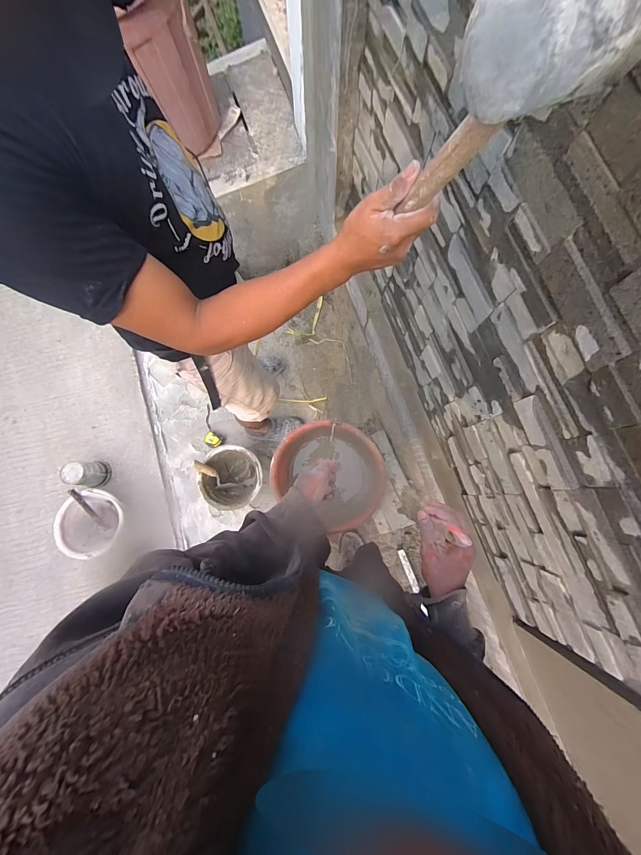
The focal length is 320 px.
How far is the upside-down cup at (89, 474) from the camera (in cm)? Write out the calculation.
Edge pixels: (59, 474), (111, 474)
Real size ≈ 21.7 cm
Apparent size = 111 - 59 = 52 px
Distance from the camera = focal length * real size / apparent size = 320 * 21.7 / 52 = 133.5 cm
